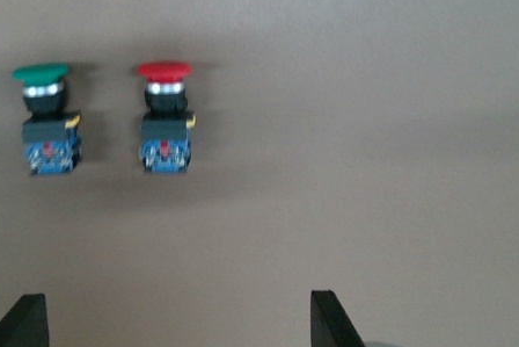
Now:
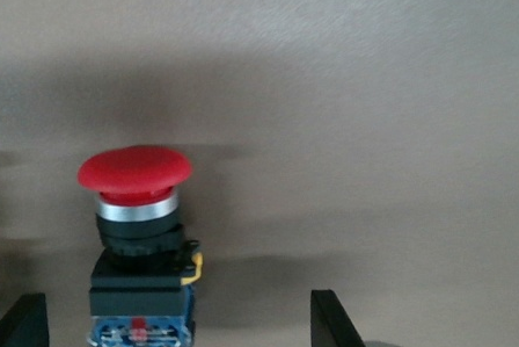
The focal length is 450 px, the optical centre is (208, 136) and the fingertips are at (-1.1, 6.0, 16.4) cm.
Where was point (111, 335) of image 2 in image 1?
[151, 151]
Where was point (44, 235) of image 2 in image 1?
[112, 107]
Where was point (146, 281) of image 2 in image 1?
[169, 123]
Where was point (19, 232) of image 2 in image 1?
[98, 106]
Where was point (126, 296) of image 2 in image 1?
[159, 130]
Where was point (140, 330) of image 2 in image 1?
[165, 147]
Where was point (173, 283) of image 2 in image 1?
[182, 124]
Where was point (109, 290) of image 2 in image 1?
[150, 127]
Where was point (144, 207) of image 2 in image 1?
[168, 85]
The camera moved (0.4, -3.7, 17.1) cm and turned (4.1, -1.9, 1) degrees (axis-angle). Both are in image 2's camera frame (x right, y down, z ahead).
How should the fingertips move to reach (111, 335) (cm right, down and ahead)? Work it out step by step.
Match in image 1: (151, 151)
Lens distortion: small
With the camera's turn undone = (151, 151) rotated by (-4.1, 1.9, -1) degrees = (166, 184)
Parallax in y = 184 - 335 = -151 px
Pixels from centre = 184 - 136 = 48 px
Depth = (focal length * move down - pixels from centre * move ahead) / parallax = (450 * (-3.7) - 48 * 17.1) / (-151) = (-1665 - 820.8) / (-151) = -2485.8 / (-151) = 16.5 cm
Right of the camera = (x - centre x) * depth / focal length = (111 - 208) * 16.5 / 450 = -3.6 cm
Down from the camera = (y - centre y) * depth / focal length = (335 - 136) * 16.5 / 450 = 7.3 cm
From the fingertips = (right, down, depth) - fingertips = (-3.6, 7.3, 16.5) - (-1.1, 6.0, 16.4) = (-2.5, 1.3, 0.1) cm
Is that point where the fingertips would close? maybe
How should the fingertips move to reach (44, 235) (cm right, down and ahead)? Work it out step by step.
Match in image 1: (112, 107)
Lens distortion: small
With the camera's turn undone = (112, 107) rotated by (-4.1, 1.9, -1) degrees = (127, 141)
Parallax in y = 141 - 235 = -94 px
Pixels from centre = 141 - 136 = 5 px
Depth = (focal length * move down - pixels from centre * move ahead) / parallax = (450 * (-3.7) - 5 * 17.1) / (-94) = (-1665 - 85.5) / (-94) = -1750.5 / (-94) = 18.6 cm
Right of the camera = (x - centre x) * depth / focal length = (44 - 208) * 18.6 / 450 = -6.8 cm
Down from the camera = (y - centre y) * depth / focal length = (235 - 136) * 18.6 / 450 = 4.1 cm
From the fingertips = (right, down, depth) - fingertips = (-6.8, 4.1, 18.6) - (-1.1, 6.0, 16.4) = (-5.7, -1.9, 2.2) cm
Is that point where the fingertips would close? no
